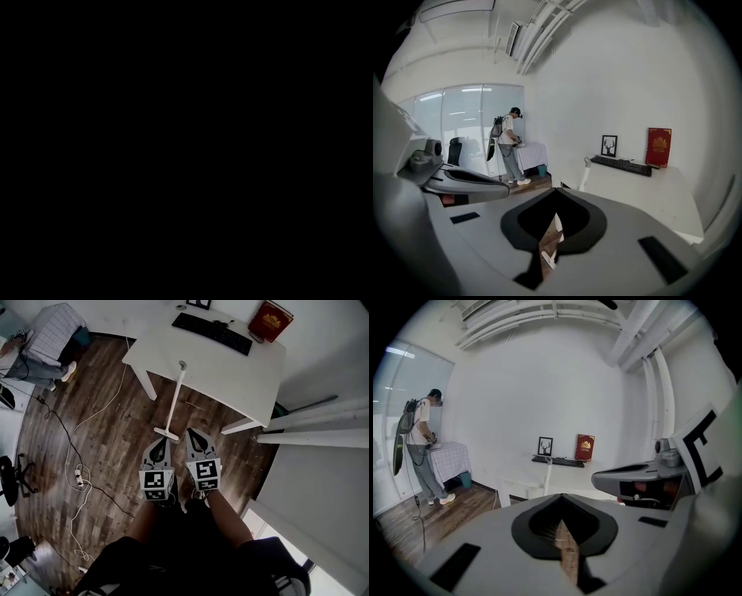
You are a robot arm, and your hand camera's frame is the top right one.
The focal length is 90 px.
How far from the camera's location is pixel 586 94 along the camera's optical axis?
90.3 centimetres

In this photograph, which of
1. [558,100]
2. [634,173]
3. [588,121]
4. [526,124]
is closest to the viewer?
[634,173]

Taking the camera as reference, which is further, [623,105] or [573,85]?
[573,85]

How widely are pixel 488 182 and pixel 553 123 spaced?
4.993 ft

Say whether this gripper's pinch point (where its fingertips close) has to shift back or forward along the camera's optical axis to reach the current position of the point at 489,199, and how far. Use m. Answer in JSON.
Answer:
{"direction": "back", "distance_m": 0.032}

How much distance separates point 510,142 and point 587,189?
4.948 feet

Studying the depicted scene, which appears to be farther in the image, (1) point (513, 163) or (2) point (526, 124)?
(2) point (526, 124)

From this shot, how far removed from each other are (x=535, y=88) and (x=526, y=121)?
97.5cm

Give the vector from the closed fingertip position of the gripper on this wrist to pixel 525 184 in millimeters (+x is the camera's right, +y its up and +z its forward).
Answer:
(-642, -709, 1462)

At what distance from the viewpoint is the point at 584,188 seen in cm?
33.8

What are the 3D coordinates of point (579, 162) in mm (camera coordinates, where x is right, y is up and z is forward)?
(168, -139, 675)

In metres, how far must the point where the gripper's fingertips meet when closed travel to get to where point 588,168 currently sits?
0.263

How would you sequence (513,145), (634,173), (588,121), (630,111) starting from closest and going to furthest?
(634,173)
(630,111)
(588,121)
(513,145)

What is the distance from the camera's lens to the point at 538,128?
2158 mm

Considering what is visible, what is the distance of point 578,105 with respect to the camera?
102.9 cm

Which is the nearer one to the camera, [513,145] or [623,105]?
[623,105]

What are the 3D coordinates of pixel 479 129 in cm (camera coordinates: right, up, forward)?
(-185.0, 36.2, 160.6)

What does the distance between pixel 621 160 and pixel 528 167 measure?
166.2cm

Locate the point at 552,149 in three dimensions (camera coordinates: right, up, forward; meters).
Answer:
(-0.116, -0.091, 1.680)

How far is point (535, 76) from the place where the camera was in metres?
2.078

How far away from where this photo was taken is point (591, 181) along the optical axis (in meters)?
0.392

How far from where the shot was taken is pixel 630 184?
0.316m

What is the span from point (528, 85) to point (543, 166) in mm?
2214

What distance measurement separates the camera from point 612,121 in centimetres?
72.7

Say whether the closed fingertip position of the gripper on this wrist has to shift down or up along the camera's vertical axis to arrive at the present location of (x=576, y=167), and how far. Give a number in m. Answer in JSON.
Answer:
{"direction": "down", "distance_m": 0.100}

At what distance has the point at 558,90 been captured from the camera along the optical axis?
131.8cm

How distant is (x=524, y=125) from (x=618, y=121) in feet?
7.002
